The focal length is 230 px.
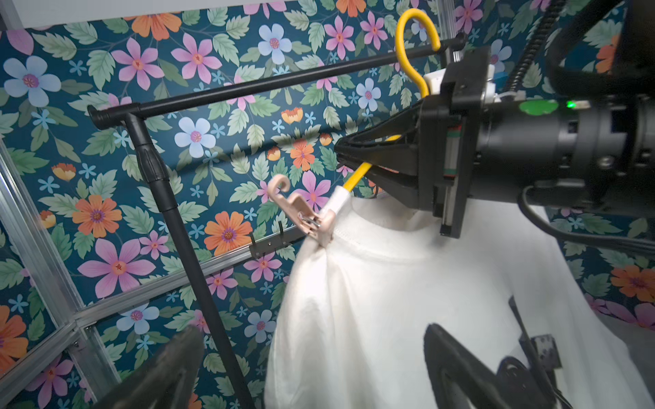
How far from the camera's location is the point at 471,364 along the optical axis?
0.07m

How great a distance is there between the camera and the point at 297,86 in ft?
2.01

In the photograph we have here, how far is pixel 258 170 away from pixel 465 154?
528 millimetres

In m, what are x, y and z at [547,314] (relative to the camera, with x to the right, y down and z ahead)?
(0.222, 0.097, 0.218)

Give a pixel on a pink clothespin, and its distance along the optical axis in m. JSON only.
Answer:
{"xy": [306, 215], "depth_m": 0.159}

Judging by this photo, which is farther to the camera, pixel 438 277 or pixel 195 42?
pixel 195 42

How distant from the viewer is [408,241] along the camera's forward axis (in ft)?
0.65

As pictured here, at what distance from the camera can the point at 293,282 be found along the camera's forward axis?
0.561ft

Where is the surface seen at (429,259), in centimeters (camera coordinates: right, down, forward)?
(9.9, 4.4, 19.8)

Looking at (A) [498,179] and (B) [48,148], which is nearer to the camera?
(A) [498,179]

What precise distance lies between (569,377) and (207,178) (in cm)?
64.8

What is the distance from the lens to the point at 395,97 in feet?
2.33

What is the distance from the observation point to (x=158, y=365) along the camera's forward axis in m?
0.08

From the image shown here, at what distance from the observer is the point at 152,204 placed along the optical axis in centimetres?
53.2

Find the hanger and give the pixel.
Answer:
(355,177)

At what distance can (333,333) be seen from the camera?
158 mm

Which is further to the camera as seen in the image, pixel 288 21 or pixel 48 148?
pixel 288 21

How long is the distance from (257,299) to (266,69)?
0.57 metres

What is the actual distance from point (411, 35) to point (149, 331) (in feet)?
3.48
